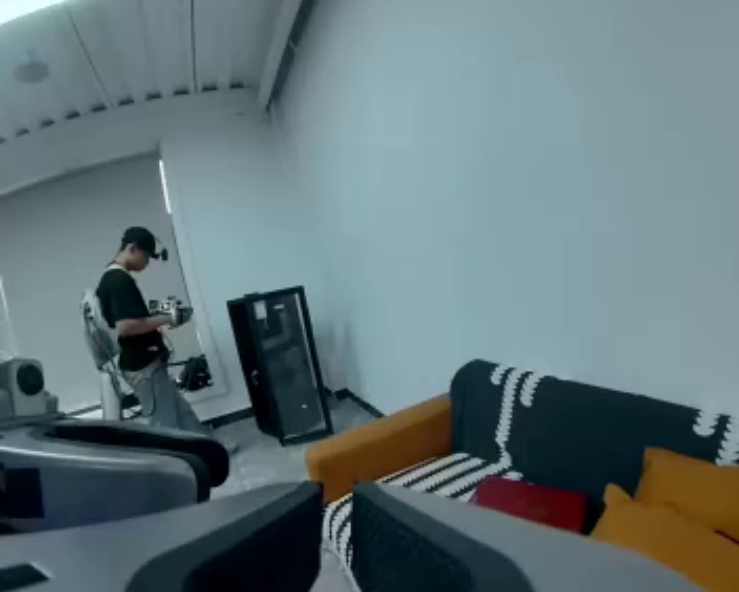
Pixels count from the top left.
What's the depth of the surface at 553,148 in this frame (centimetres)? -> Looks like 73.4 centimetres.
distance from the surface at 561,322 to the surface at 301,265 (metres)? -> Best guess: 2.242 metres.
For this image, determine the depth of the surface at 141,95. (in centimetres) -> About 214.0 centimetres from the camera.
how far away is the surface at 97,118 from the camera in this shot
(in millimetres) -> 2064 millimetres from the camera.
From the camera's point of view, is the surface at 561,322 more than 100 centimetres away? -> no
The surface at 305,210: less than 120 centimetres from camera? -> no
